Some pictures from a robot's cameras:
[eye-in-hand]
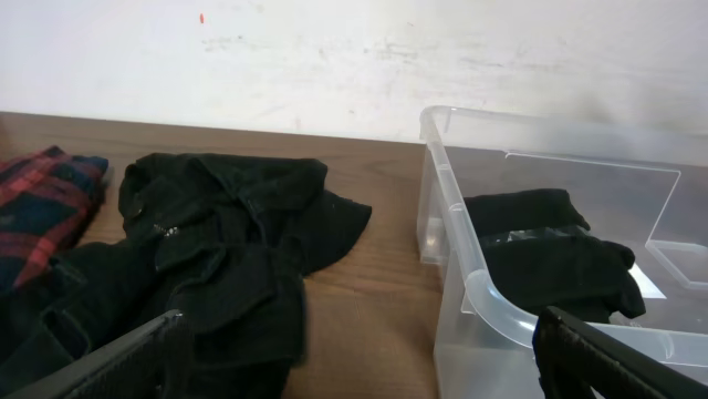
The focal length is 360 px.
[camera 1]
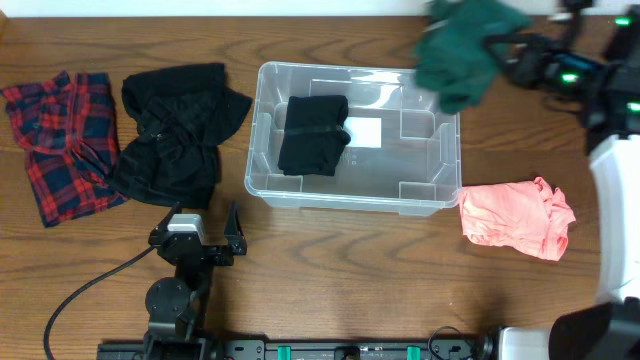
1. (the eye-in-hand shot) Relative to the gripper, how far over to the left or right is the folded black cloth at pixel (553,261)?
Close to 6.3 inches right.
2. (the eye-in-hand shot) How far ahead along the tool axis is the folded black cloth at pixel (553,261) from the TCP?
About 6.7 inches.
